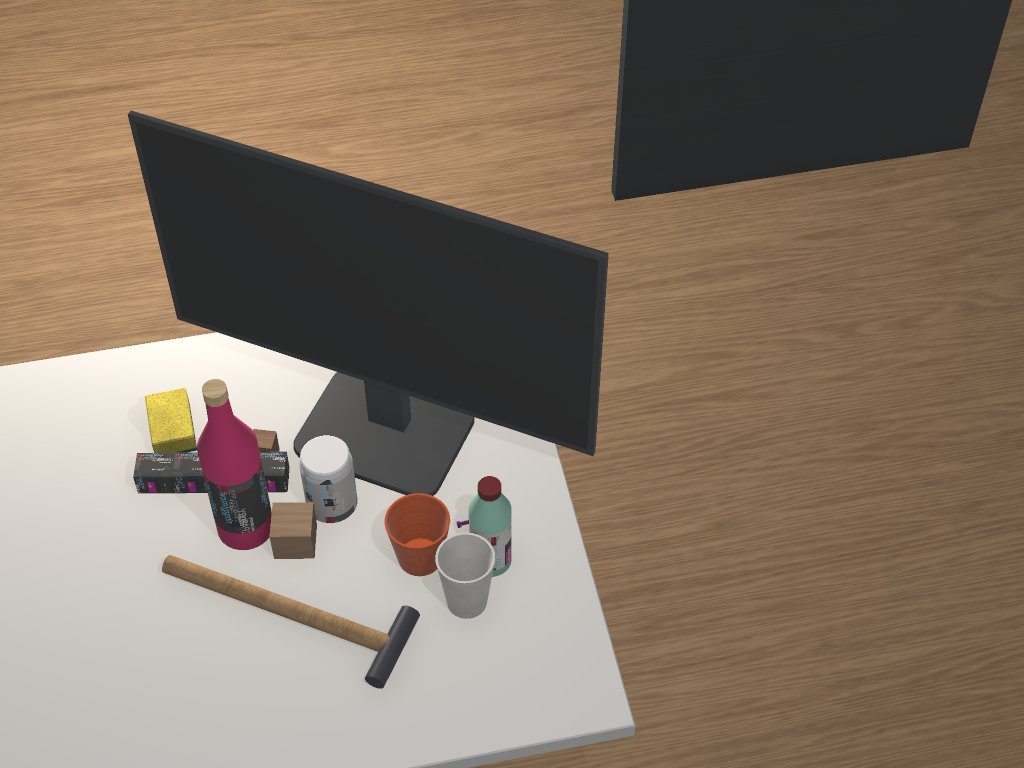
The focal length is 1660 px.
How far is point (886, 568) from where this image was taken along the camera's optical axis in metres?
2.931

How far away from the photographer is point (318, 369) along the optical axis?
7.908 feet

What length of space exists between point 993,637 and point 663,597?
56.6 cm

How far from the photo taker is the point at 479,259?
1.962 metres

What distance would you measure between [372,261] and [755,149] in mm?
1597

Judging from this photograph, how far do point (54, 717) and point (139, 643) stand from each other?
0.455 ft

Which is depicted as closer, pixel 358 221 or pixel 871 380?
pixel 358 221

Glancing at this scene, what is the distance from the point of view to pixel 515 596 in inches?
85.60

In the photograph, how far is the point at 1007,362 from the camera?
3221mm

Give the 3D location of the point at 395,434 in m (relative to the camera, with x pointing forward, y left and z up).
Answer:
(2.325, 0.163, -0.071)

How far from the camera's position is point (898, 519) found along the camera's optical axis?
9.826 feet

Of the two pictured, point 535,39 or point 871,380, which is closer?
point 871,380

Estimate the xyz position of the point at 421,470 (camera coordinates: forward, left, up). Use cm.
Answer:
(228.7, 12.5, -11.9)

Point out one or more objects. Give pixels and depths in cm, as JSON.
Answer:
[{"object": "hammer", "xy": [307, 615], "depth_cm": 212.9}, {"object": "monitor", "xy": [380, 301], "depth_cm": 210.1}]

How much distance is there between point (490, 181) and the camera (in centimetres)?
352.7

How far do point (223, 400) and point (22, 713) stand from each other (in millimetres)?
474

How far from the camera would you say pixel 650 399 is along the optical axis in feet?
10.382

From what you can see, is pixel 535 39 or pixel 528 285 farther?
pixel 535 39
